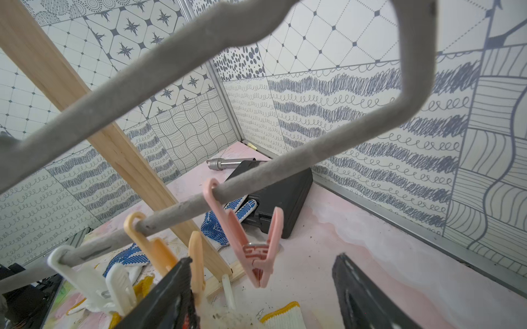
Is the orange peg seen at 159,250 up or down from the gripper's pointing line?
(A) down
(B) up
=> (A) down
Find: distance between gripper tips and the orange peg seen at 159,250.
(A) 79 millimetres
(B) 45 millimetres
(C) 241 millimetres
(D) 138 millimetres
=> (A) 79 millimetres
